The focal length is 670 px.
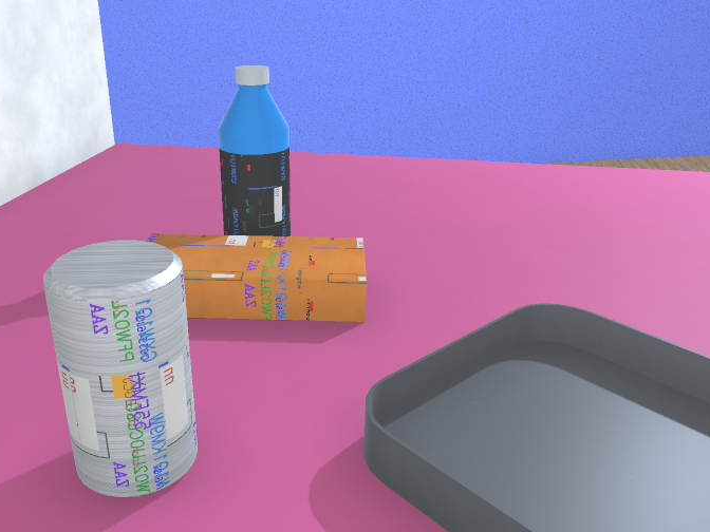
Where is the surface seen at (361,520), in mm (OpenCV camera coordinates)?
(3, 128, 337)

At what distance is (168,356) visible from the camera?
32.2 cm

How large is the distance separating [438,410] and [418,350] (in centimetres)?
7.5

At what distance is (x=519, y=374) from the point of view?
0.46 meters

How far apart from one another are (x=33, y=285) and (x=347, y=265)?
276 millimetres

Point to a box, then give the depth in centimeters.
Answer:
(272,277), 50.9 centimeters

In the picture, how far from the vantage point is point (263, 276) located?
1.675ft

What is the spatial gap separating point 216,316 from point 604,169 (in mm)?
647

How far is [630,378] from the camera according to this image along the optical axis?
462 mm

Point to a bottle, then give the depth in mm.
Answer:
(255, 159), 585 mm

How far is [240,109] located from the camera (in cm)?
57.9

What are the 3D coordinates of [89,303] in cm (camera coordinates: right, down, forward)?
(-11.9, 1.7, 29.2)

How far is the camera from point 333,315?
522 millimetres

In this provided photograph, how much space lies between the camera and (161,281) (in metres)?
0.31

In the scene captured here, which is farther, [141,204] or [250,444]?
[141,204]

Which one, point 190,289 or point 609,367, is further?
point 190,289

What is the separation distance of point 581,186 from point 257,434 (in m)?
0.62

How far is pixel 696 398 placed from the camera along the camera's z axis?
1.454ft

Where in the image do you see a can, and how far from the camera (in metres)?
[124,364], 0.307 metres
